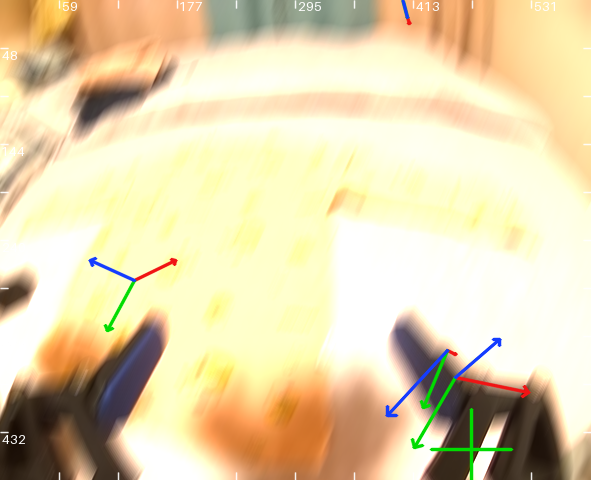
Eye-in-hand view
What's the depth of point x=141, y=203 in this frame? ~326 millimetres
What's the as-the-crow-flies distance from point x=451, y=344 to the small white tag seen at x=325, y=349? ~112 millimetres
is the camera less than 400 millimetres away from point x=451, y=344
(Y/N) Y
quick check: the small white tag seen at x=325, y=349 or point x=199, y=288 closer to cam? the small white tag seen at x=325, y=349
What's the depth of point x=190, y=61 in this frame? ~700 millimetres
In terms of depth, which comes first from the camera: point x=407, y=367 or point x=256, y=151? point x=407, y=367
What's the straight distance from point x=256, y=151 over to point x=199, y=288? ~238 millimetres
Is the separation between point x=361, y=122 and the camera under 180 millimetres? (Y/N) N
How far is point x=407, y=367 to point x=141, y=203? ~365 millimetres
